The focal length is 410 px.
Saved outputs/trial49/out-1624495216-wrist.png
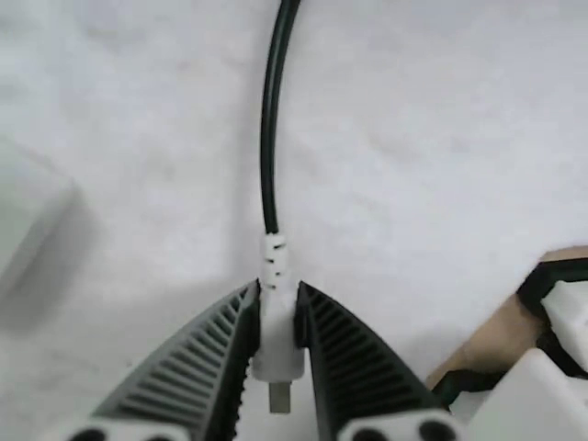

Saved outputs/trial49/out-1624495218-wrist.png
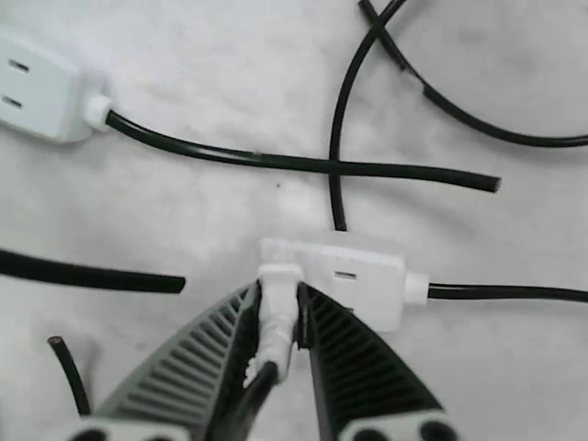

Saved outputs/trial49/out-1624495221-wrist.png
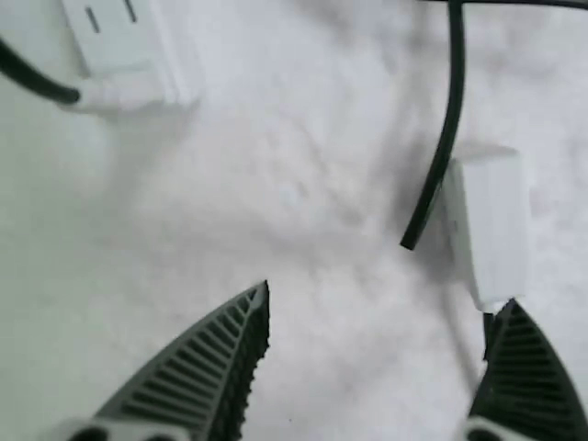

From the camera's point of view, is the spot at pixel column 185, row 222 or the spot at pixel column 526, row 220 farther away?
The spot at pixel column 185, row 222
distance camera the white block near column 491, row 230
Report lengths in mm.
147 mm
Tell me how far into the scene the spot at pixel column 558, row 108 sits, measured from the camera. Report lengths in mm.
145 mm
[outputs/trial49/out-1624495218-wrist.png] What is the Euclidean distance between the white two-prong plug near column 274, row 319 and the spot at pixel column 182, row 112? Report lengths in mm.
87 mm
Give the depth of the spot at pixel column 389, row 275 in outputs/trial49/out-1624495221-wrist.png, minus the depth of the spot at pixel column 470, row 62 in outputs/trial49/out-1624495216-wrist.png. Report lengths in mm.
47 mm
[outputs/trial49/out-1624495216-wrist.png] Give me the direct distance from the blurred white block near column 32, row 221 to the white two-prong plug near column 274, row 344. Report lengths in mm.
83 mm
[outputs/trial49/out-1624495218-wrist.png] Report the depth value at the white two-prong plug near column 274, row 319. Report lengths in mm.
118 mm
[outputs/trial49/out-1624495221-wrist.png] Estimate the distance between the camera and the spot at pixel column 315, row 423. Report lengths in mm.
195 mm
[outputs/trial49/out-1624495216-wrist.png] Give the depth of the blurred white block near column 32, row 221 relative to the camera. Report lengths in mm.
128 mm
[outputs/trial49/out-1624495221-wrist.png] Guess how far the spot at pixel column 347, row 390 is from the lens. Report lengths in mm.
188 mm
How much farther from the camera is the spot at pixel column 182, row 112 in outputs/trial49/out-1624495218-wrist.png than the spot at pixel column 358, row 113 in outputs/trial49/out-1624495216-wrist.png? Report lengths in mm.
31 mm
